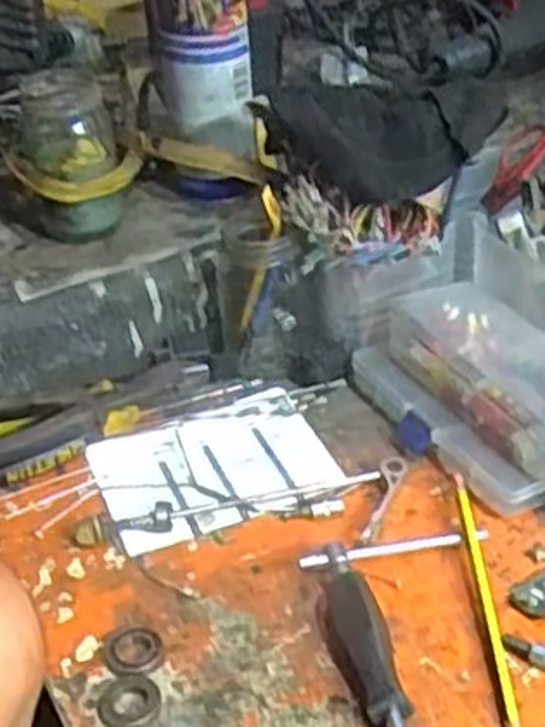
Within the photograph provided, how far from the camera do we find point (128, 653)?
537 mm

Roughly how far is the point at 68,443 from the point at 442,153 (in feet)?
0.996

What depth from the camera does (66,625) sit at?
22.20 inches

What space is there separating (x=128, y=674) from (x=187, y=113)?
1.377 ft

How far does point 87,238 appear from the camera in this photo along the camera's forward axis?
75.9 cm

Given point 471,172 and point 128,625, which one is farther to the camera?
point 471,172

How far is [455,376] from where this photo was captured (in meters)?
0.650

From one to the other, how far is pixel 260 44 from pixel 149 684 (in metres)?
0.642

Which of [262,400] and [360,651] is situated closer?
[360,651]

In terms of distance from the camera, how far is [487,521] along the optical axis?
0.600m

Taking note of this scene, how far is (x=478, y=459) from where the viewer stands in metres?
0.625

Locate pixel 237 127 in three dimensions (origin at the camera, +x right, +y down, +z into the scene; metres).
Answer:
(-0.024, -0.168, 0.744)

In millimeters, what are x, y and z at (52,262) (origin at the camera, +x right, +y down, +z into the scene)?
(-152, -70, 725)

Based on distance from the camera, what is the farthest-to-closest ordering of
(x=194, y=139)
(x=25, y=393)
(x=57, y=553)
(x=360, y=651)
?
(x=194, y=139)
(x=25, y=393)
(x=57, y=553)
(x=360, y=651)

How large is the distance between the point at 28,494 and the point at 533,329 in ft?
1.092

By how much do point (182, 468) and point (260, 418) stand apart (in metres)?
0.065

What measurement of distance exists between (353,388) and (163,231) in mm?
182

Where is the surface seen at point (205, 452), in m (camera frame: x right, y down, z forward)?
(-0.043, 0.058, 0.673)

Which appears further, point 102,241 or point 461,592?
point 102,241

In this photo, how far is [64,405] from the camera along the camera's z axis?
26.11 inches

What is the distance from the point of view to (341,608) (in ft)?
1.778

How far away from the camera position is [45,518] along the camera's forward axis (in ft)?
2.049

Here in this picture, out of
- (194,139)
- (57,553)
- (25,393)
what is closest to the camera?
(57,553)
